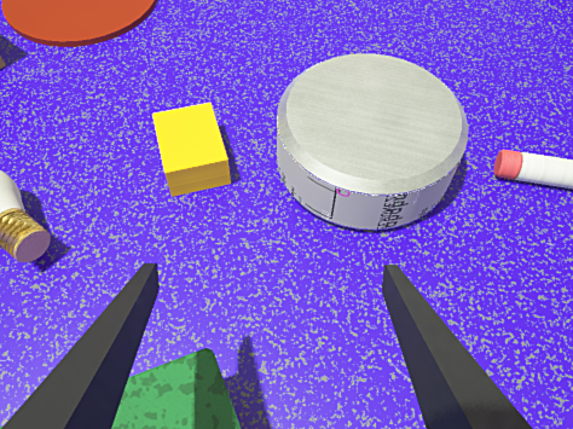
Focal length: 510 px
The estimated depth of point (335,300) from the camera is 215 mm.
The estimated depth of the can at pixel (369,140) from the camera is 219 mm.
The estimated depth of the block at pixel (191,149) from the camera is 235 mm.
